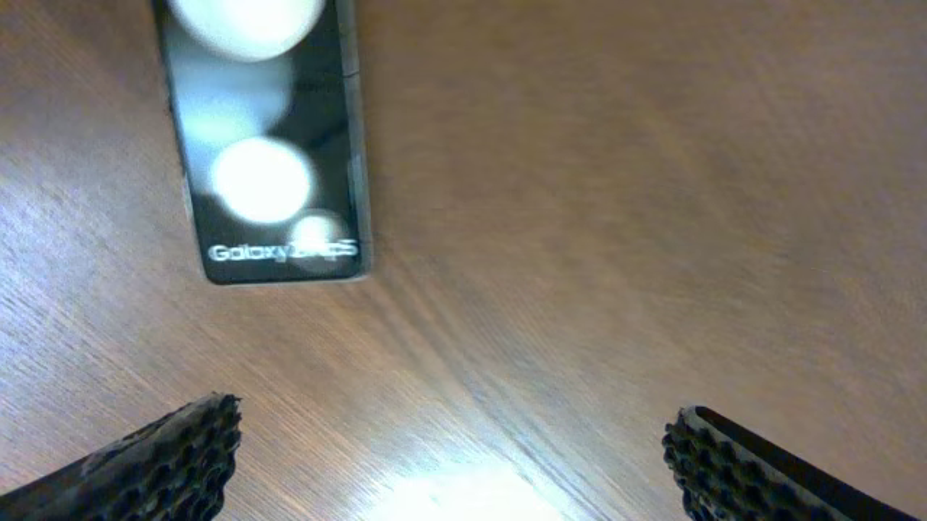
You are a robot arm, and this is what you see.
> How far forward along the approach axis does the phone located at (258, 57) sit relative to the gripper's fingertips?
12.0 centimetres in the pointing direction.
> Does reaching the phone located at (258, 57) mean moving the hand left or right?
It's left for the phone located at (258, 57).
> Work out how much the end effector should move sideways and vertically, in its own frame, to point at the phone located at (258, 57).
The gripper should go 7.6 centimetres left and 6.4 centimetres up.
